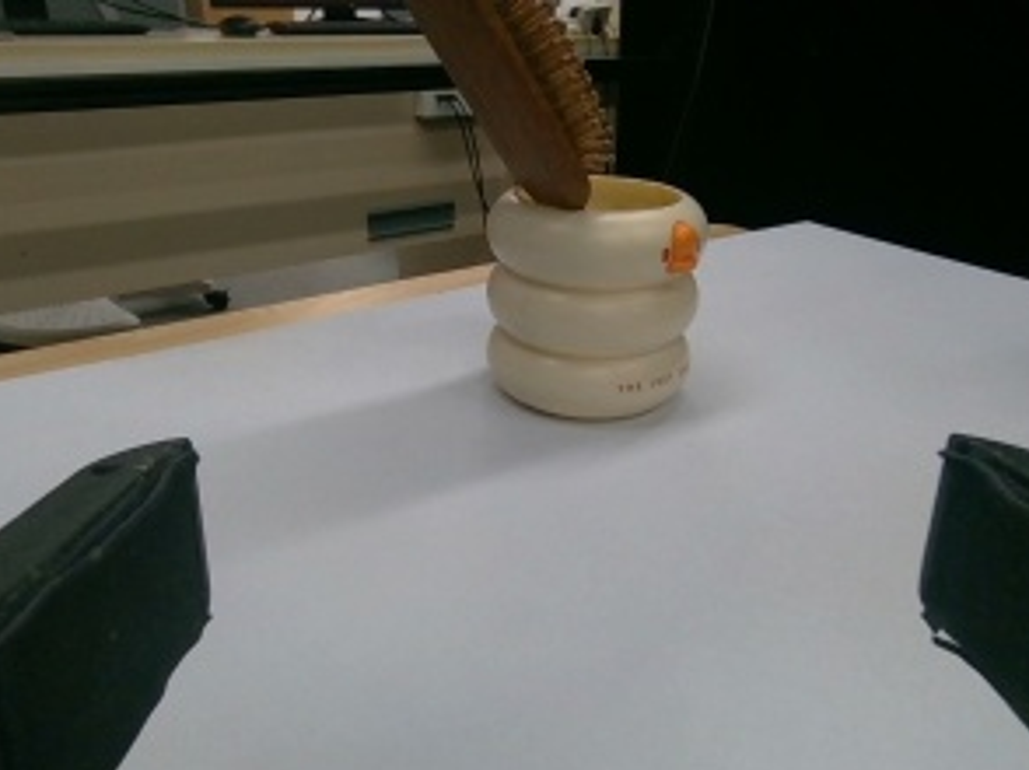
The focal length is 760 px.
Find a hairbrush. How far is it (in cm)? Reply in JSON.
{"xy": [509, 54], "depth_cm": 27.8}
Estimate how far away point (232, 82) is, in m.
1.05
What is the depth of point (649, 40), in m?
1.45
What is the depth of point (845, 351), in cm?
44.6
